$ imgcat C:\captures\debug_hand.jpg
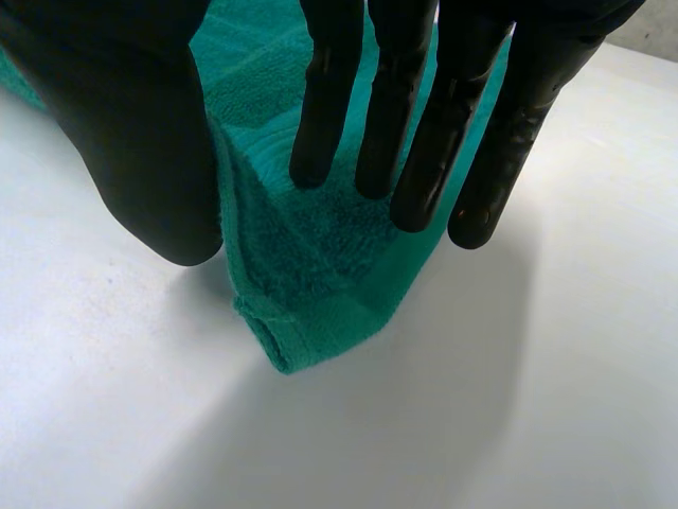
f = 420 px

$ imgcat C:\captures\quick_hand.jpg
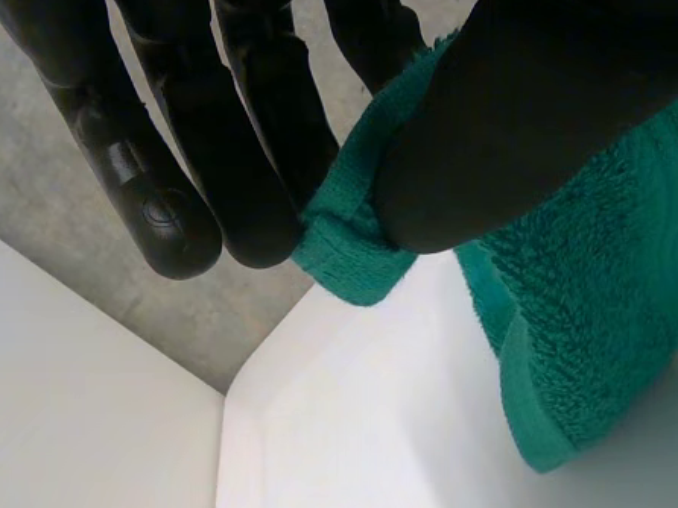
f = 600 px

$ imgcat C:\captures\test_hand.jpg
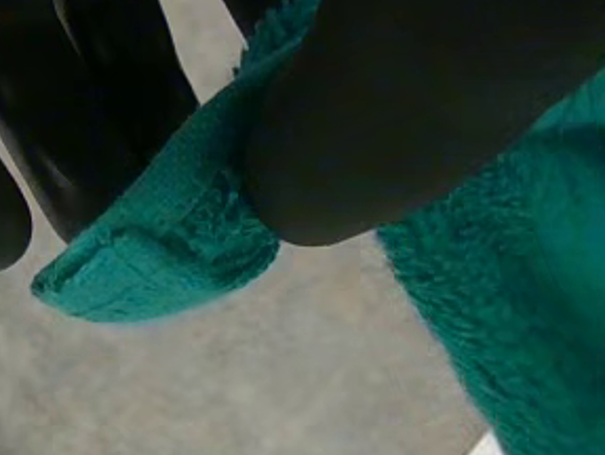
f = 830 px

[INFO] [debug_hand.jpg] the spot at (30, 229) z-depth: 13 cm
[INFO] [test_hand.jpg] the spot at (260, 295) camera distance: 62 cm
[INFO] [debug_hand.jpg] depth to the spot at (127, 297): 12 cm
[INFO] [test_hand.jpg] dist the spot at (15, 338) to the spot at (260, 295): 19 cm
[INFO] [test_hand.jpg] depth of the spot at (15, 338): 61 cm
